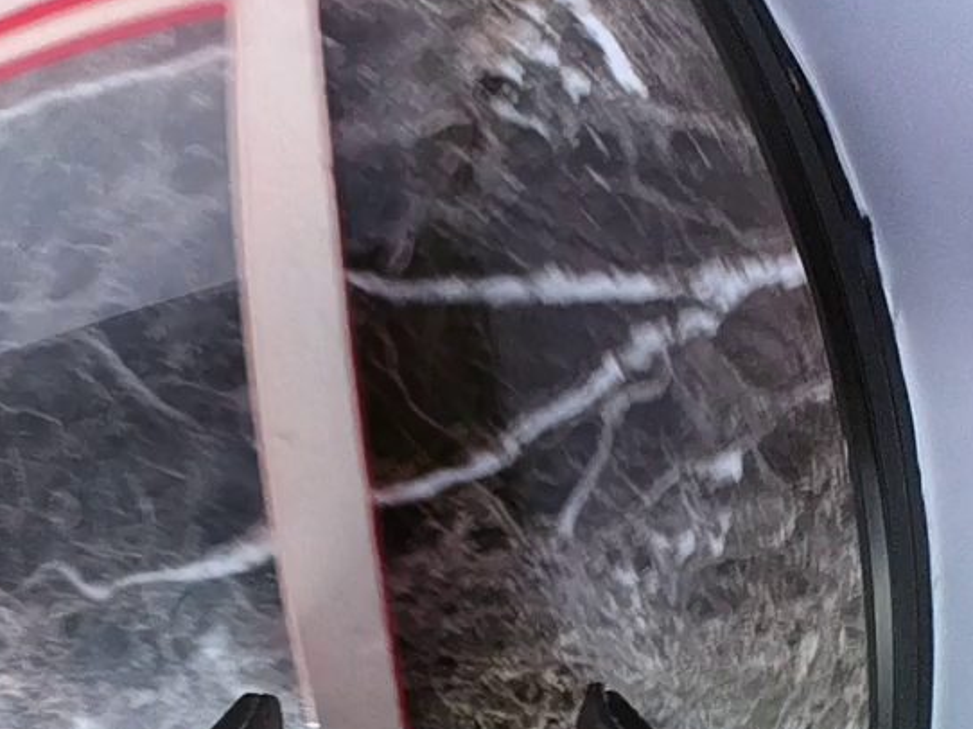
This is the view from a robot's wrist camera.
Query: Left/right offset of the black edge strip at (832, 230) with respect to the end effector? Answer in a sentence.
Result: I need to move sideways to line up with the black edge strip at (832, 230), and the move is 11.3 centimetres to the right.
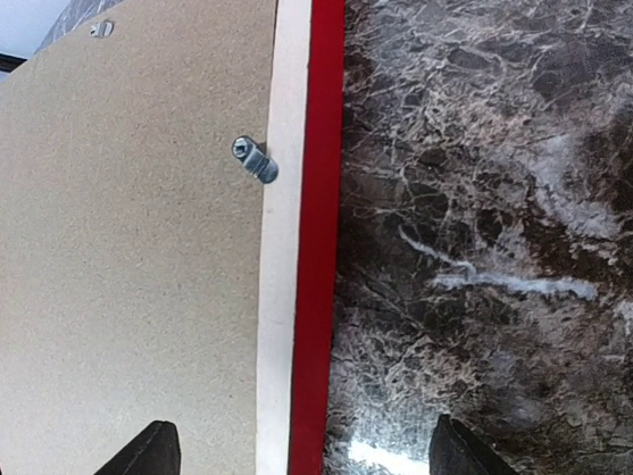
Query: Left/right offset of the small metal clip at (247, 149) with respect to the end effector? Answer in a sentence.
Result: I need to move sideways to line up with the small metal clip at (247, 149), and the move is 2.1 centimetres to the left.
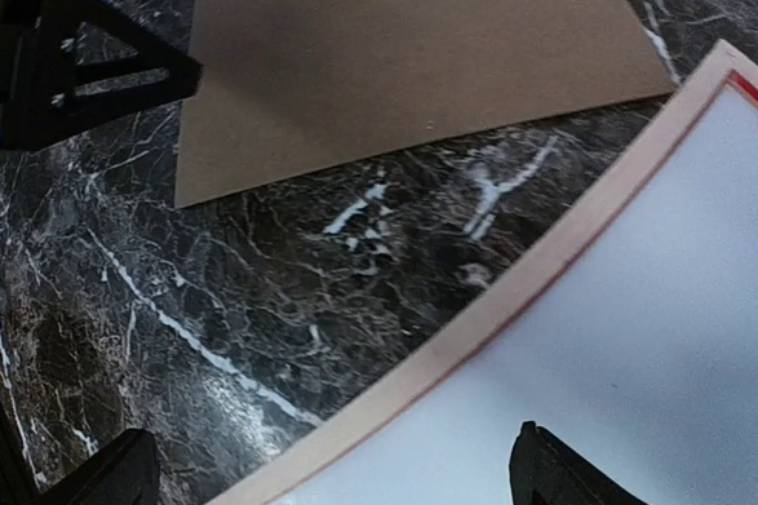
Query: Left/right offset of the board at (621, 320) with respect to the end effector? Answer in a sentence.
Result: I need to move sideways to line up with the board at (621, 320), and the move is 12.8 centimetres to the right.
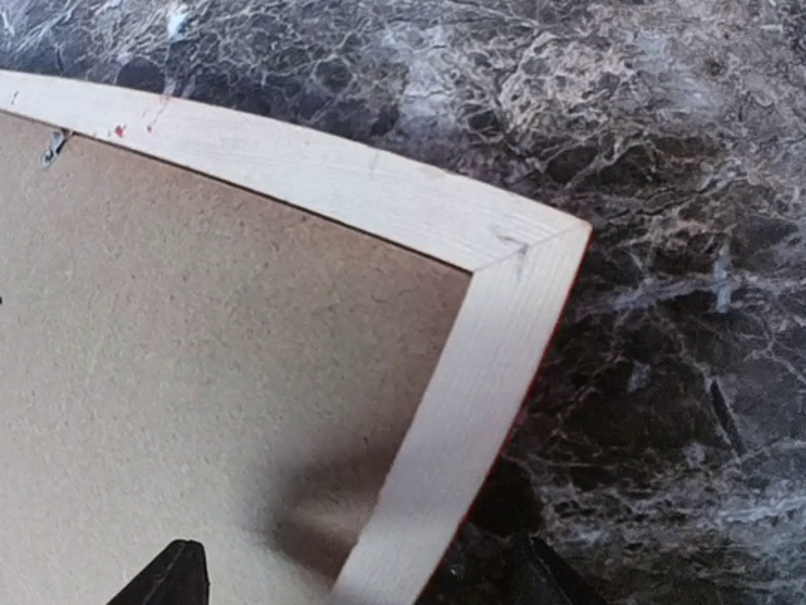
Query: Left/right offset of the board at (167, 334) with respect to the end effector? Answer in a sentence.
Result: I need to move sideways to line up with the board at (167, 334), and the move is 4.9 centimetres to the left.
